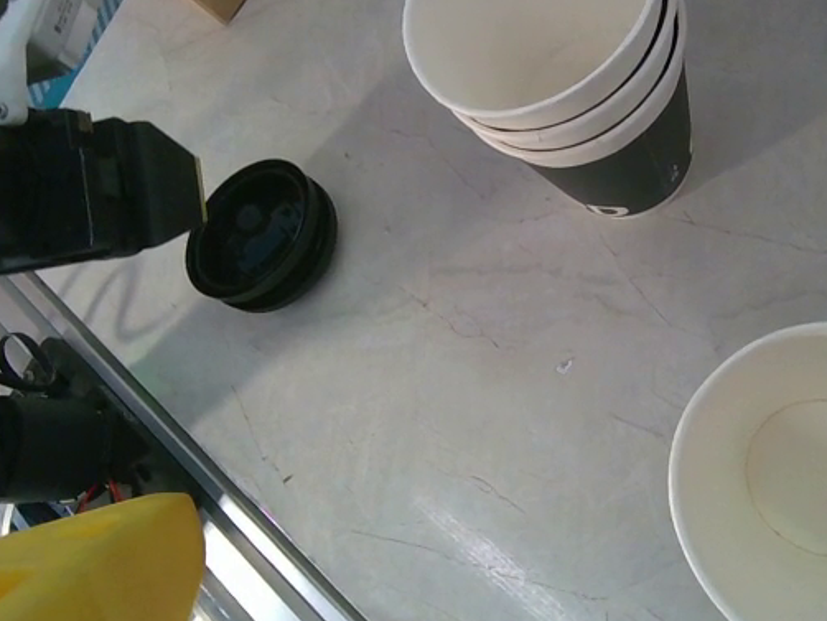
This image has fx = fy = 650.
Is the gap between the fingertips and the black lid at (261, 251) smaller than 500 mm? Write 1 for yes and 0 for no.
1
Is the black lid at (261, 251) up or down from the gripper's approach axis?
down
